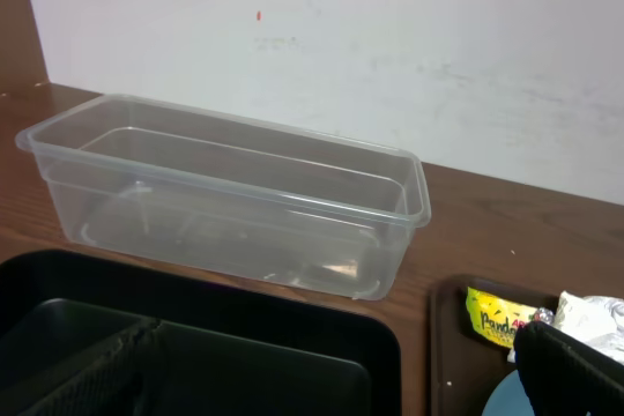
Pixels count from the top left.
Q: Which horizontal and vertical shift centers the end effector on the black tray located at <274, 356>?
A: 1.9 inches to the left; 5.5 inches down
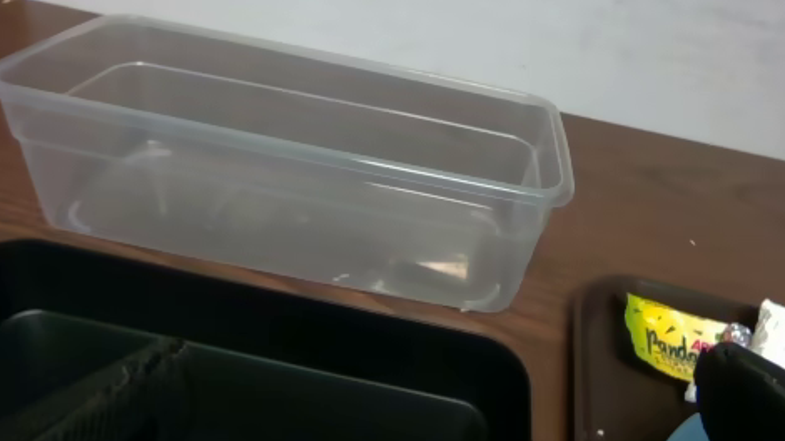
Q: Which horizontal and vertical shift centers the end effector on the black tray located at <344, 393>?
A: 2.0 inches to the left; 5.5 inches down
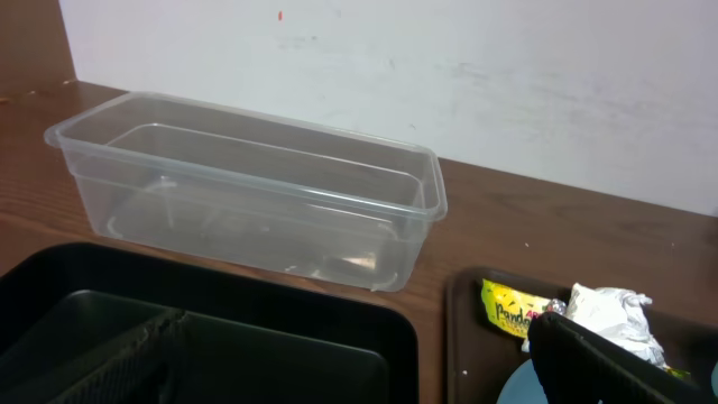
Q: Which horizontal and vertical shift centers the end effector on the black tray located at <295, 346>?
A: 1.9 inches to the left; 5.5 inches down
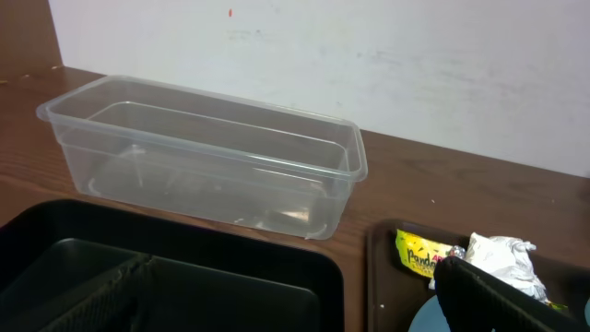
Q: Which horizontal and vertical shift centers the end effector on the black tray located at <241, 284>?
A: 2.0 inches to the left; 5.5 inches down
